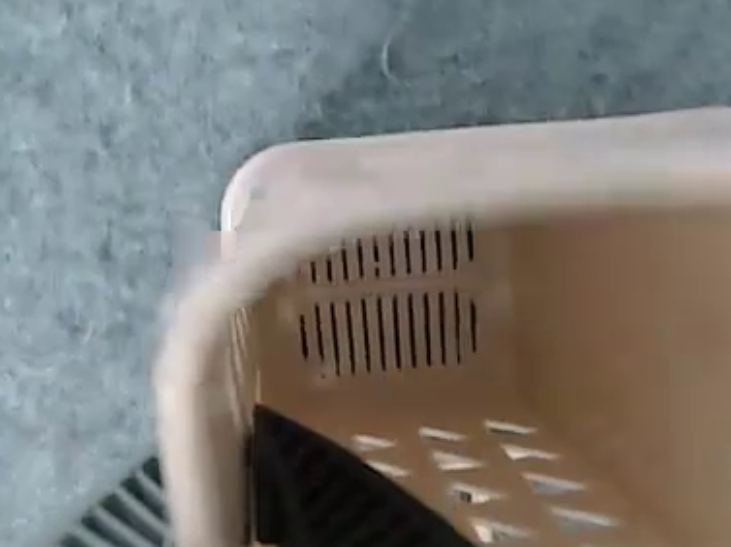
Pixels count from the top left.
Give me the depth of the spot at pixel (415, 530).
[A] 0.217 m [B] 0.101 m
[B] 0.101 m
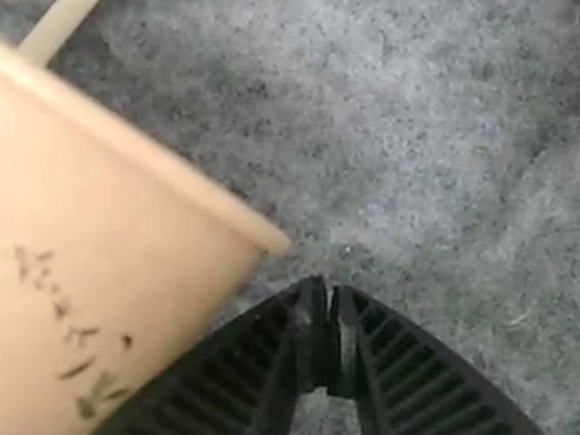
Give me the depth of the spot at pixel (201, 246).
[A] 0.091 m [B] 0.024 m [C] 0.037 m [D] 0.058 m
[A] 0.091 m
